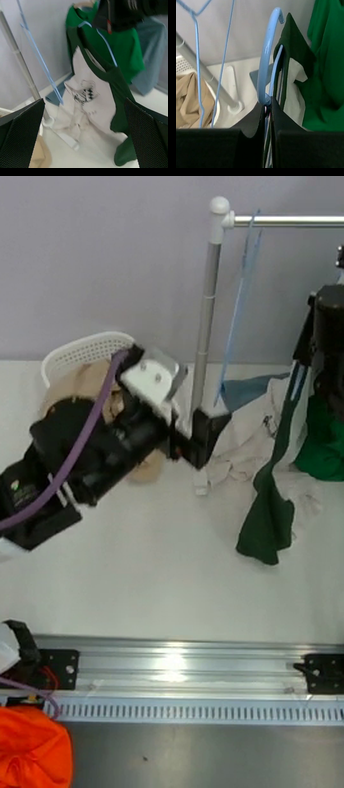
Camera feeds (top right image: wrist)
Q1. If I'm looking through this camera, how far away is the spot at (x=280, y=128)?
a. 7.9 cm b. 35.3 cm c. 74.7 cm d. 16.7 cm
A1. a

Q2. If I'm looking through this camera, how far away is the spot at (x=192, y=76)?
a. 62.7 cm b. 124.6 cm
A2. a

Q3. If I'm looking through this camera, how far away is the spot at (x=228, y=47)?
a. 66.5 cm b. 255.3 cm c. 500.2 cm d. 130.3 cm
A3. a

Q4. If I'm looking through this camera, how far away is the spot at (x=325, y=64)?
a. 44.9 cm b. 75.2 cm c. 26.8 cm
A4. a

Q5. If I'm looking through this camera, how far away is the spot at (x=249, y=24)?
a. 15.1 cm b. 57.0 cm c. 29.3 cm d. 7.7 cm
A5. b

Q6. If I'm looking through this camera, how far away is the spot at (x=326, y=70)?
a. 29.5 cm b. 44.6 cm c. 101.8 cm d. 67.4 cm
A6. b

